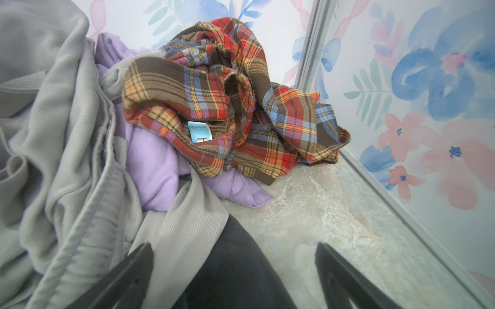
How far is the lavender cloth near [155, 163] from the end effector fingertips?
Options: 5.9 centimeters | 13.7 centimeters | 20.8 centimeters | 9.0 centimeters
9.0 centimeters
